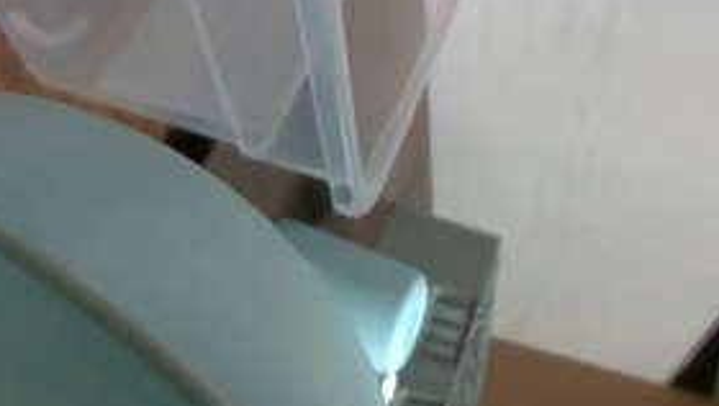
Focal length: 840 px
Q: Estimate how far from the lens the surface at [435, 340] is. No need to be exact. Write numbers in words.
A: twenty-seven inches
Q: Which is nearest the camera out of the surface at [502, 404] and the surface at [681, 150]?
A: the surface at [681, 150]
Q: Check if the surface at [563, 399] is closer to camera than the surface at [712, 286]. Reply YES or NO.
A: NO
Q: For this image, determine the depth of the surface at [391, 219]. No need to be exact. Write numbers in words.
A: twenty-nine inches
